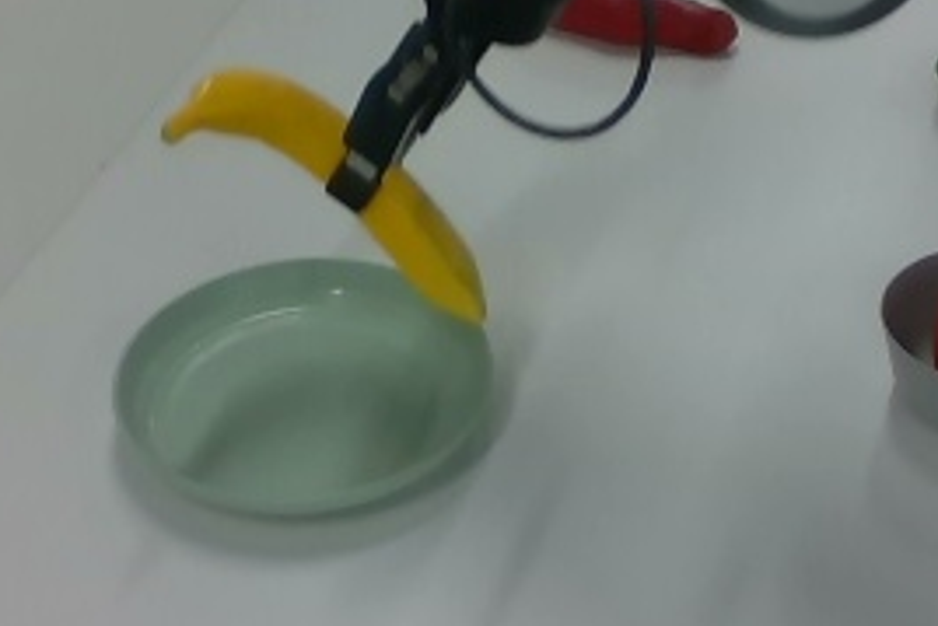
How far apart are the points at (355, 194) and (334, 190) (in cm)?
1.2
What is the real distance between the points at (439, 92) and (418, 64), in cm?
3.2
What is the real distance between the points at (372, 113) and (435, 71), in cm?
3.6
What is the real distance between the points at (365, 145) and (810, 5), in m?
0.254
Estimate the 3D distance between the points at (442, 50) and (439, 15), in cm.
1.7
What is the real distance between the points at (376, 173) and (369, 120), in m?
0.059
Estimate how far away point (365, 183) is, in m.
1.062
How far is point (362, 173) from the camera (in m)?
1.057
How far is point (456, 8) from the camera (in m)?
0.986
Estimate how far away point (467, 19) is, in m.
0.988
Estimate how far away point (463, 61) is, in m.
1.021
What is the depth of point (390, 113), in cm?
99.5
